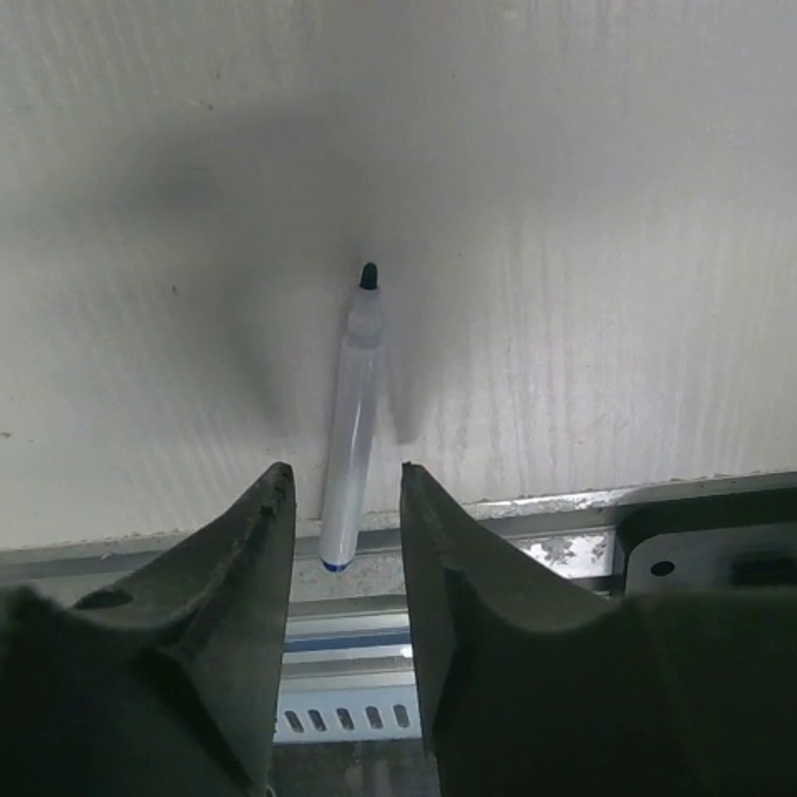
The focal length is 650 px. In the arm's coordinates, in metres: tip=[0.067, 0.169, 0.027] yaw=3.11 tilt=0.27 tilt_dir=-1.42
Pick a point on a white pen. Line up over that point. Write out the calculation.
White pen: at (361, 344)
Going straight down, the gripper lands at: (350, 451)
Offset right in the image ≈ 0.003 m
Offset up in the image ≈ 0.030 m
Image right, in the arm's axes = (cos(yaw), sin(yaw)) = (cos(3.11), sin(3.11)) = (-1.000, 0.032)
Image up, in the arm's axes = (-sin(yaw), cos(yaw)) = (-0.032, -1.000)
Move = offset right · image right + offset up · image up = 0.003 · (-1.000, 0.032) + 0.030 · (-0.032, -1.000) = (-0.004, -0.030) m
Target = tip + move = (0.067, 0.169) + (-0.004, -0.030) = (0.063, 0.139) m
Distance to move = √((-0.004)² + (-0.030)²) = 0.030 m
Lined up to begin with (within 0.02 m)? 0.030 ≥ 0.02, so no
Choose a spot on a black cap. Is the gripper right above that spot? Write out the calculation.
Black cap: at (369, 281)
Going straight down, the gripper lands at: (350, 451)
Offset right in the image ≈ 0.005 m
Offset up in the image ≈ 0.046 m
Image right, in the arm's axes = (cos(yaw), sin(yaw)) = (cos(3.11), sin(3.11)) = (-1.000, 0.032)
Image up, in the arm's axes = (-sin(yaw), cos(yaw)) = (-0.032, -1.000)
Move = offset right · image right + offset up · image up = 0.005 · (-1.000, 0.032) + 0.046 · (-0.032, -1.000) = (-0.006, -0.046) m
Target = tip + move = (0.067, 0.169) + (-0.006, -0.046) = (0.061, 0.123) m
Distance to move = √((-0.006)² + (-0.046)²) = 0.046 m
Lined up (within 0.02 m)? 0.046 ≥ 0.02, so no
